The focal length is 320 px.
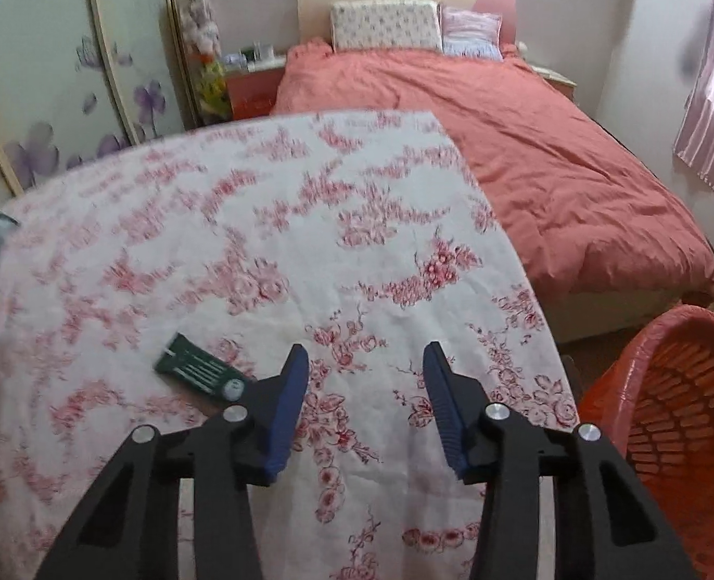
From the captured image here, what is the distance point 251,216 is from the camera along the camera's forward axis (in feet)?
0.676

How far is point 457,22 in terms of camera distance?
1417 mm

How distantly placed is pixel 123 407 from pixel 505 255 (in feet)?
0.765

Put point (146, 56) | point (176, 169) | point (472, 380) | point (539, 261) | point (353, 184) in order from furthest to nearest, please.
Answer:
1. point (146, 56)
2. point (539, 261)
3. point (176, 169)
4. point (353, 184)
5. point (472, 380)

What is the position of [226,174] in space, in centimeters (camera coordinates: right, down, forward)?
(-11.2, -9.6, 24.2)

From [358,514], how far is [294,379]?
0.200 feet

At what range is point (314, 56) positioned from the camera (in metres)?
1.399

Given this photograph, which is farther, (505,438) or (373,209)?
(373,209)

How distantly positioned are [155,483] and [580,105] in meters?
3.267

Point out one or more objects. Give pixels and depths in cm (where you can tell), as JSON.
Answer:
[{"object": "orange slotted basket", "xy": [702, 436]}, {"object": "dark green tube", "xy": [202, 371], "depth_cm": 13.2}]

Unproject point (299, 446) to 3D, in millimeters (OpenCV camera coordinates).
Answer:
(-24, 65, 120)

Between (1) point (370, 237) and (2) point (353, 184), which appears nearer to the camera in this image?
(1) point (370, 237)

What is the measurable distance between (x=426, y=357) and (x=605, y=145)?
4.295 feet

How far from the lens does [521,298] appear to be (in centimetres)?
16.0

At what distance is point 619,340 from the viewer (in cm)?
87.0

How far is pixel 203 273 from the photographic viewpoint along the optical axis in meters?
0.177

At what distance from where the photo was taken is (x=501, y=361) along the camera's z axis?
0.139 metres

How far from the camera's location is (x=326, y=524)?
0.100 meters
